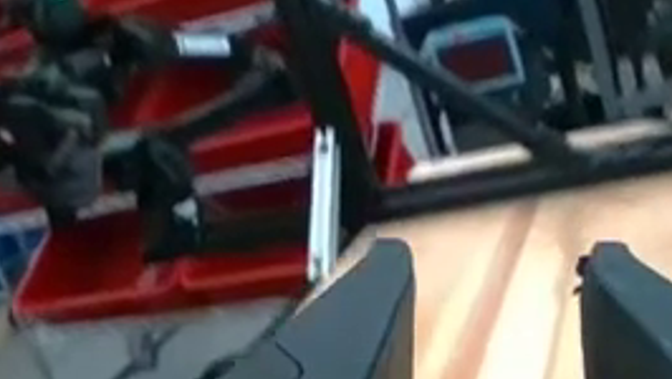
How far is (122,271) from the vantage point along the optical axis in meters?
2.432

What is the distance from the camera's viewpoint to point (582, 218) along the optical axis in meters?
0.701

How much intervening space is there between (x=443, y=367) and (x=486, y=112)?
32.8 centimetres

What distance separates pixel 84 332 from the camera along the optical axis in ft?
8.084

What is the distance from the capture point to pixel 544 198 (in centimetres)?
78.6

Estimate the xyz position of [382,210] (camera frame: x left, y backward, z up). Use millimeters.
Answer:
(-52, -873, -22)

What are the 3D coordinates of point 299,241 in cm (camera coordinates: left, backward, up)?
(3.7, -90.9, -5.5)

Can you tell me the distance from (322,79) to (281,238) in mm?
197

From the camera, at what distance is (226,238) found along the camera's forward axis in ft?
3.164

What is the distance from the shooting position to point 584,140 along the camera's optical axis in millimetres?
878

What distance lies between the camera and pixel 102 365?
309.0cm

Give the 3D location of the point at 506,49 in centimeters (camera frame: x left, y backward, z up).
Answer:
(-63.1, -293.1, 51.6)

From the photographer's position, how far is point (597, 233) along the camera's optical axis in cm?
65.3

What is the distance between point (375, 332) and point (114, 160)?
3.019 ft

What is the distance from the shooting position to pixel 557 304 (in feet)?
1.835
